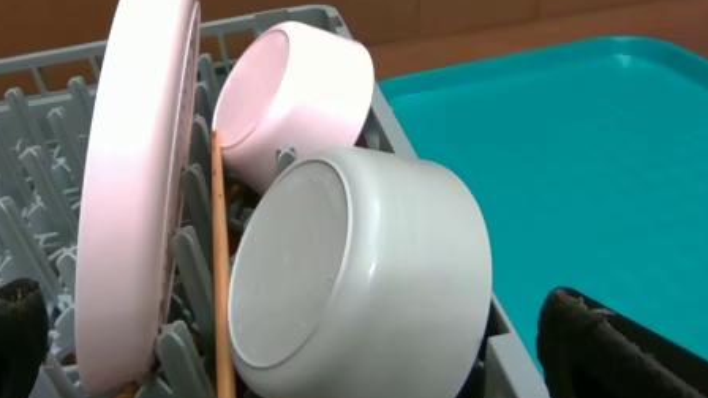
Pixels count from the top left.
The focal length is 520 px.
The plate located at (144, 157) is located 3 inches from the end effector's fingertips.
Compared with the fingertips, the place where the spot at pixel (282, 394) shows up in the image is lower.
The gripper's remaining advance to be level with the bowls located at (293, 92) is 7 inches.
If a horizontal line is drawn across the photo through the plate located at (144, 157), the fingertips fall below it.
